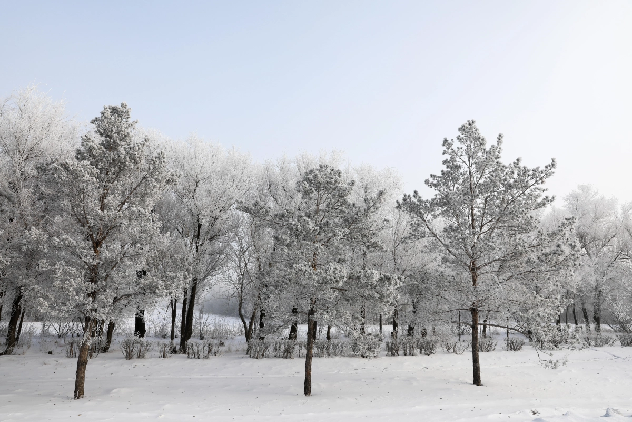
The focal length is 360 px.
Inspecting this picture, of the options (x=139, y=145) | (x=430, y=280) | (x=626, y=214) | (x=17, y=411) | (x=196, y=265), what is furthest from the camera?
(x=626, y=214)

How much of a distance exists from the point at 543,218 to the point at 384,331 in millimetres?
15183

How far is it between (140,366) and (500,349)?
16336mm

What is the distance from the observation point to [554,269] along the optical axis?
874 centimetres

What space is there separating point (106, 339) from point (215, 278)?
4.99 meters

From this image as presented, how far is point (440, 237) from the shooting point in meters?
12.0

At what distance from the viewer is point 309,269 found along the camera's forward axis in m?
8.33

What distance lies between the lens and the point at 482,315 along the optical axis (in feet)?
36.9

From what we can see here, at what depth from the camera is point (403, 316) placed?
13633 millimetres

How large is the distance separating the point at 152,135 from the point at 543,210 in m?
25.1

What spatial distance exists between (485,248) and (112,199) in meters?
9.23

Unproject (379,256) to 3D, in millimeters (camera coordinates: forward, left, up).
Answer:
(18734, -3337, -2368)

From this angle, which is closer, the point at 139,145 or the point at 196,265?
the point at 139,145

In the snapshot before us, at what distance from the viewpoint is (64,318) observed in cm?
969

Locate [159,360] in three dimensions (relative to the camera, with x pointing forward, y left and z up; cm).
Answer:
(1356, 596, -568)

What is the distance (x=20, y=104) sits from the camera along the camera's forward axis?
14031 mm

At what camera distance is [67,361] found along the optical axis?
13.3 m

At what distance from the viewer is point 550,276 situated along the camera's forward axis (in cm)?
878

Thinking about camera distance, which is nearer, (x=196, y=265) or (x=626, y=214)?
(x=196, y=265)

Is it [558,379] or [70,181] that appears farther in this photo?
[558,379]

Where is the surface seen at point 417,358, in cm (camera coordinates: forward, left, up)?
(1462, -418, -606)

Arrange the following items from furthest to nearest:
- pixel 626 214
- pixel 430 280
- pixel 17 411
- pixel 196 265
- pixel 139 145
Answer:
1. pixel 626 214
2. pixel 196 265
3. pixel 430 280
4. pixel 139 145
5. pixel 17 411

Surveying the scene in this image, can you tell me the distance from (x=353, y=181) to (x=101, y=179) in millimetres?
6345
